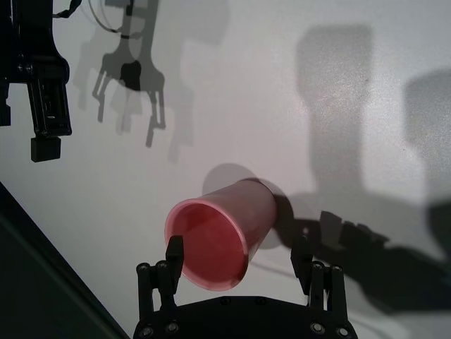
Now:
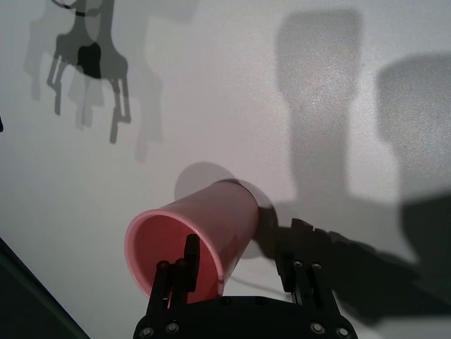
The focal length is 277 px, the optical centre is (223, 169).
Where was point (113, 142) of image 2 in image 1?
[149, 146]
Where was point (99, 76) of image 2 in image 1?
[139, 89]
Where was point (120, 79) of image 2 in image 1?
[157, 91]
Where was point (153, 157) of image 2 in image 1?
[185, 159]
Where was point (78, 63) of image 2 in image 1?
[121, 78]
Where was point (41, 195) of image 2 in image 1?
[82, 196]
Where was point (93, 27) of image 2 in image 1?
[135, 47]
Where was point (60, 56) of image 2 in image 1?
[105, 71]
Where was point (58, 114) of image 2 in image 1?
[101, 121]
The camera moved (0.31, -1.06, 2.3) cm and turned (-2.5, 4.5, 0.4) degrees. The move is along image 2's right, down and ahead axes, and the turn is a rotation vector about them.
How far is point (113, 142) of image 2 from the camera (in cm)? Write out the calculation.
In image 1: (149, 146)
Lens distortion: small
Without the rotation = (149, 146) rotated by (2.5, -4.5, -0.4) degrees = (125, 134)
Shift in x = 125 - 113 = 12 px
Pixels from centre = 125 - 223 = -98 px
Depth = (focal length * move right - pixels from centre * move ahead) / shift = (277 * 0.31 - (-98) * 2.3) / 12 = (85.87 - (-225.4)) / 12 = 311.27 / 12 = 25.9 cm
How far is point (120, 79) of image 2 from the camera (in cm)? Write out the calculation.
In image 1: (157, 91)
Lens distortion: small
Without the rotation = (157, 91) rotated by (2.5, -4.5, -0.4) degrees = (132, 76)
Shift in x = 132 - 120 = 12 px
Pixels from centre = 132 - 223 = -91 px
Depth = (focal length * move right - pixels from centre * move ahead) / shift = (277 * 0.31 - (-91) * 2.3) / 12 = (85.87 - (-209.3)) / 12 = 295.17 / 12 = 24.6 cm
